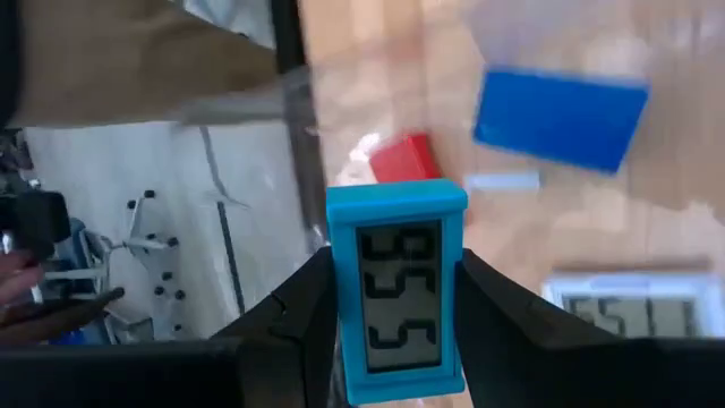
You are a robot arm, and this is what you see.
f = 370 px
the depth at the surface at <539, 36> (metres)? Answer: The camera is 0.168 m from the surface at <539, 36>.
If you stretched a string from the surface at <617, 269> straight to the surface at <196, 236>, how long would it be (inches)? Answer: My estimate is 97.5 in.
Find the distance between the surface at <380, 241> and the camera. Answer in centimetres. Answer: About 9.1 cm from the camera.
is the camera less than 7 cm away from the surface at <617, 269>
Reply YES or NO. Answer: NO
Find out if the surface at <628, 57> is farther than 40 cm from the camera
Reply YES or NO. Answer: NO
